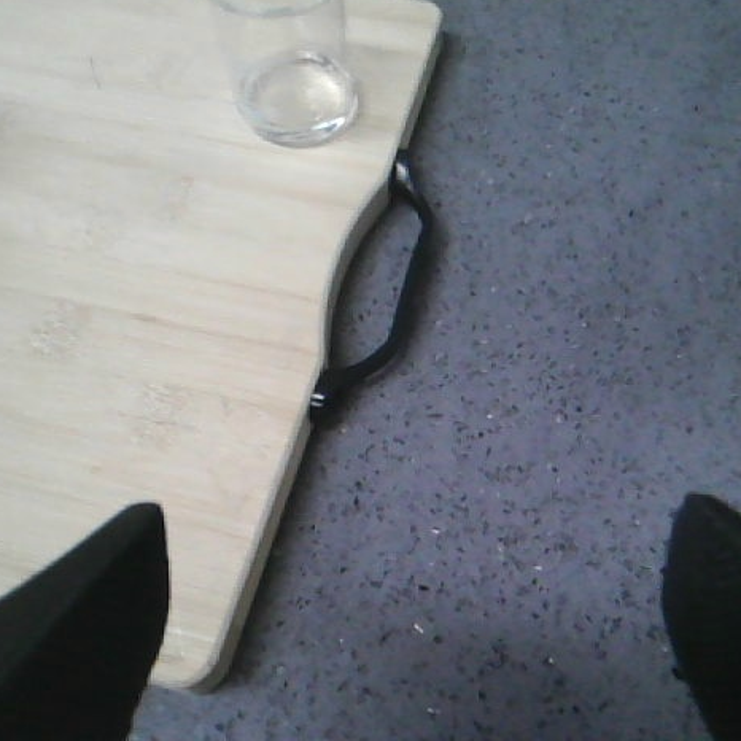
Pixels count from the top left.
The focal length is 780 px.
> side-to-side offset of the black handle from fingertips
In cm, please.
2.8 centimetres to the left
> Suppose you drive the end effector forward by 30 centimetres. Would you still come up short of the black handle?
no
